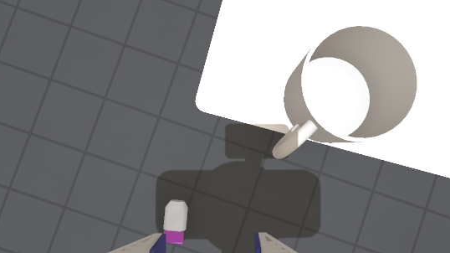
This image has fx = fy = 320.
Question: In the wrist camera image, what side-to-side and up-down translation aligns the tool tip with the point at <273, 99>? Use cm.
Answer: right: 4.6 centimeters, up: 8.9 centimeters

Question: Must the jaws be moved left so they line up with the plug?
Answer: yep

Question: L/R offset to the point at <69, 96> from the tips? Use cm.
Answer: left: 15.1 centimeters

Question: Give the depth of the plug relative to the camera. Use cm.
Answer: about 28.7 centimeters

